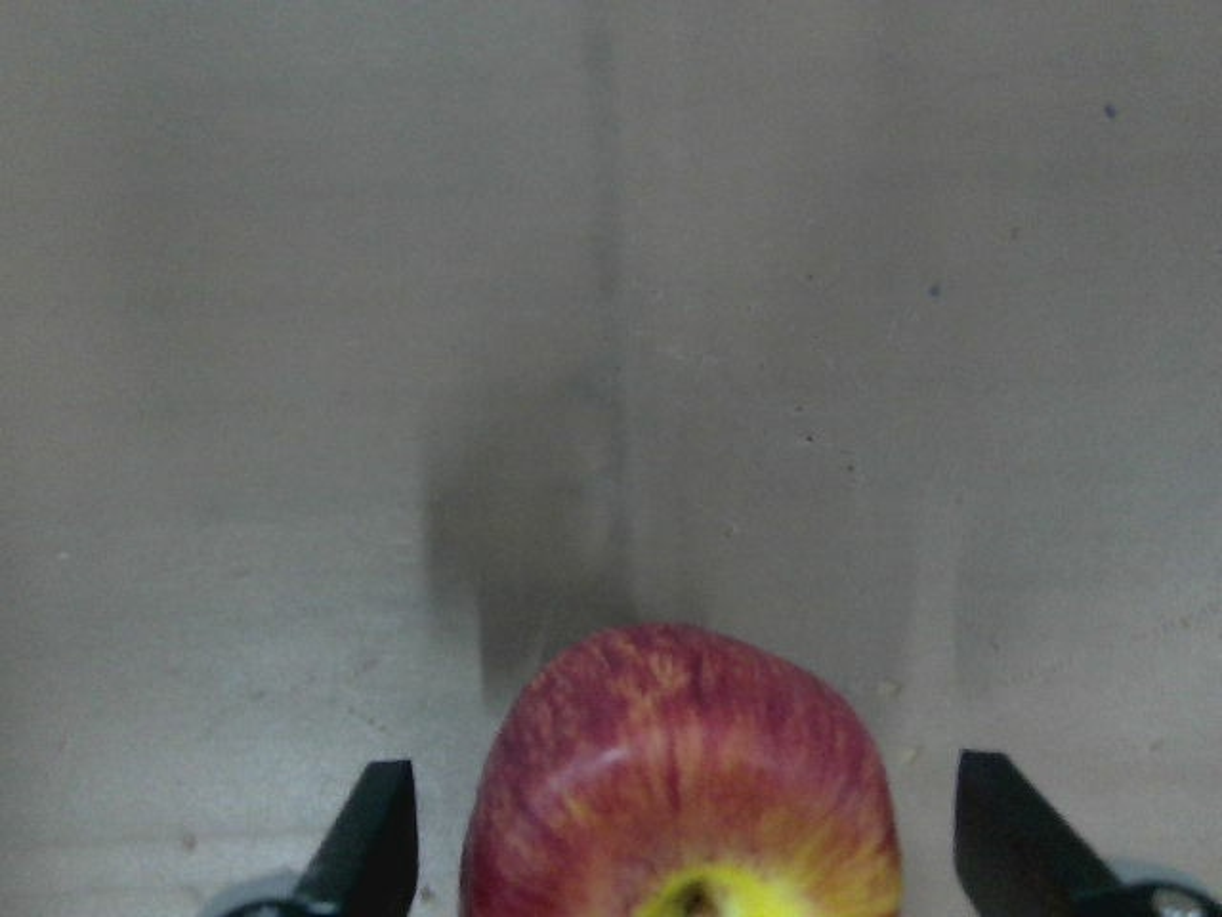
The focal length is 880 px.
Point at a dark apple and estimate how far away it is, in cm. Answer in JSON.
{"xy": [676, 772], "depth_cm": 10.9}
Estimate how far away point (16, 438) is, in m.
0.160
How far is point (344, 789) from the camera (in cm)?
16.5
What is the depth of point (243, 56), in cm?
15.8
